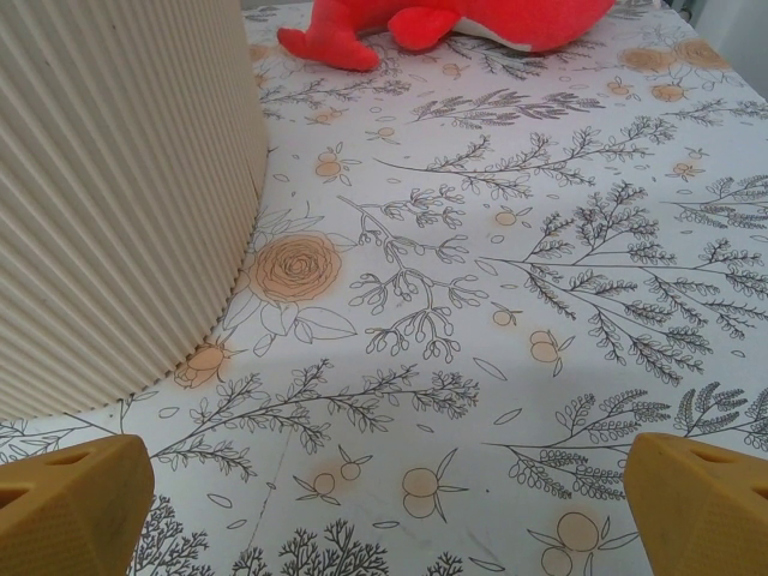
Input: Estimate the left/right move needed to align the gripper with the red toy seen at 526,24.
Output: 81 millimeters right.
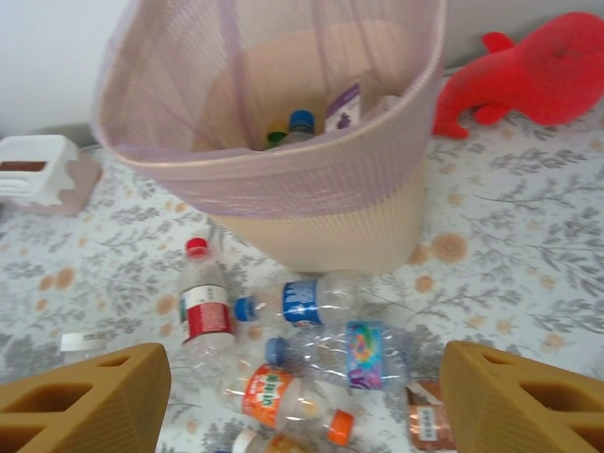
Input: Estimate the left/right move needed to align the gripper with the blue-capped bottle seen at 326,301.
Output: 25 millimeters right.
